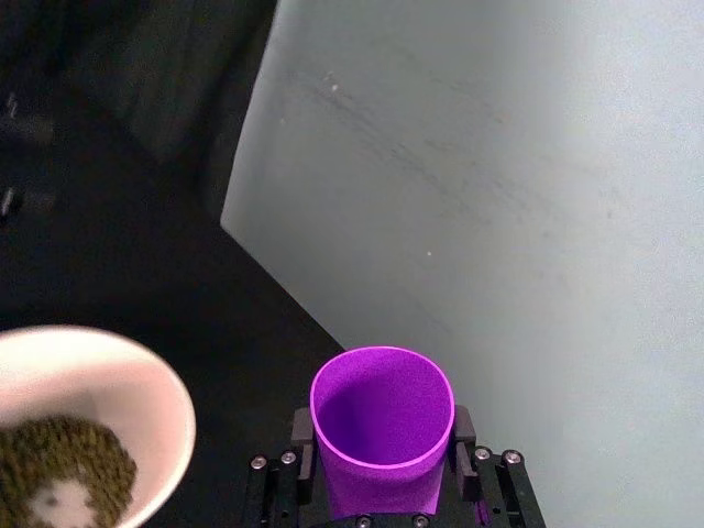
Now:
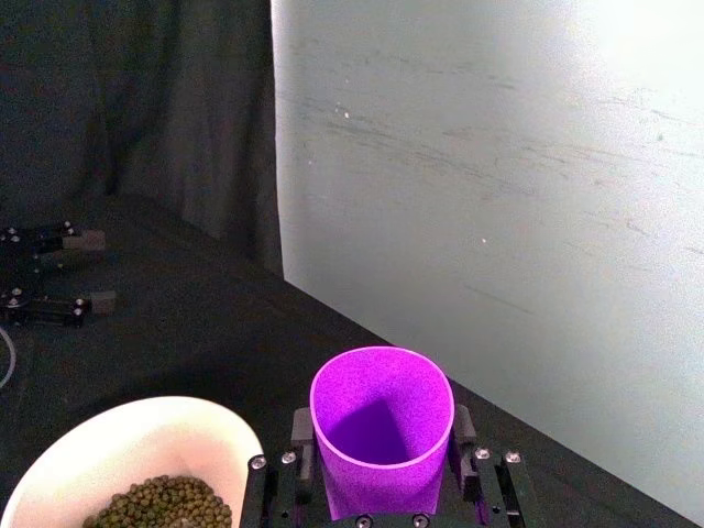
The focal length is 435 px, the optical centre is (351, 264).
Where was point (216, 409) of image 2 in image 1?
[151, 359]
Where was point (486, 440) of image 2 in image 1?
hidden
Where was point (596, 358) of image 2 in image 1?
[492, 387]
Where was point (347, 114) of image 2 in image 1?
[335, 87]
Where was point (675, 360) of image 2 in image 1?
[556, 406]
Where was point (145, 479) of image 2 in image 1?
[45, 414]
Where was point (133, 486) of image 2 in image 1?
[28, 420]
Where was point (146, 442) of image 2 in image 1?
[60, 376]
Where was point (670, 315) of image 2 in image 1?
[565, 367]
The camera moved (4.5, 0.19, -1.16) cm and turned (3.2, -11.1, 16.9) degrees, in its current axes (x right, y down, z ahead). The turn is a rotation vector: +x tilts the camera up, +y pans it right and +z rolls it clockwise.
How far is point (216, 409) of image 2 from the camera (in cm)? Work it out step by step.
In image 1: (151, 359)
Lens distortion: small
With the camera's turn undone = (151, 359) rotated by (-3.2, 11.1, -16.9) degrees = (280, 418)
Disparity in x = 280 - 216 = 64 px
Pixels from centre = 280 - 351 = -71 px
Depth = (focal length * move right - pixels from centre * move ahead) / disparity = (435 * 4.5 - (-71) * (-1.16)) / 64 = (1957.5 - 82.36) / 64 = 1875.14 / 64 = 29.3 cm
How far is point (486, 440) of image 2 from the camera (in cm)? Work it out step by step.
In image 1: hidden, so can't triangulate
Estimated depth ≈ 39.3 cm
